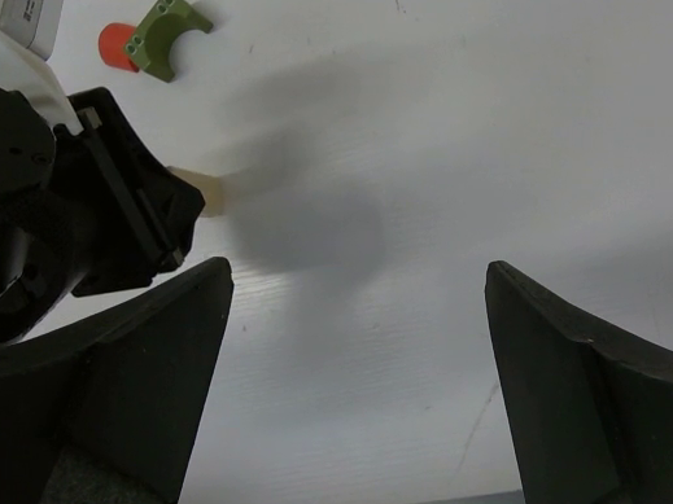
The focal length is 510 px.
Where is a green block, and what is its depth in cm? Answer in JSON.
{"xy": [173, 16], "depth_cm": 37.6}
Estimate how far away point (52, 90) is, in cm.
19.5
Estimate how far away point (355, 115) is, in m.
0.365
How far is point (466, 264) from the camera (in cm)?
33.9
